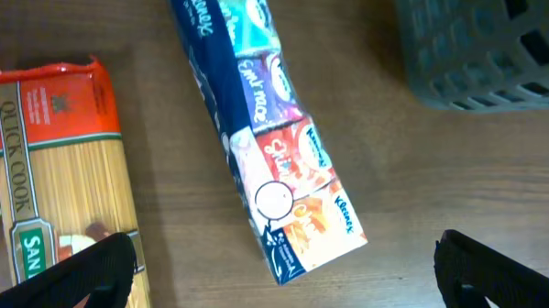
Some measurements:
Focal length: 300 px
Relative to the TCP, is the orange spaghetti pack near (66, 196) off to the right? no
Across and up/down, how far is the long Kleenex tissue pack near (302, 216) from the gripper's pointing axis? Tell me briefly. It's 8 mm to the right and 66 mm down.
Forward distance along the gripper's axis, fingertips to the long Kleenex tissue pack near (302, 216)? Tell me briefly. 95 mm or so.
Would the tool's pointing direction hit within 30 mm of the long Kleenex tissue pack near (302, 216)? no
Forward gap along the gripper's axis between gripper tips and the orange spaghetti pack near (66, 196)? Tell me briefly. Something like 102 mm.
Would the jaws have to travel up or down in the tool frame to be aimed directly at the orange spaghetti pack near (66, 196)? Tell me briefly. Move the gripper down.
